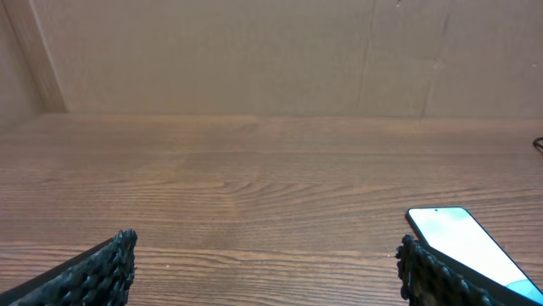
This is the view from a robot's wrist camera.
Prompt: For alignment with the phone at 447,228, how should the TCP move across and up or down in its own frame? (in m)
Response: 0.201 m to the right; 0.143 m down

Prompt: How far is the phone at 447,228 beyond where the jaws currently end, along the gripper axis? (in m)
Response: 0.174 m

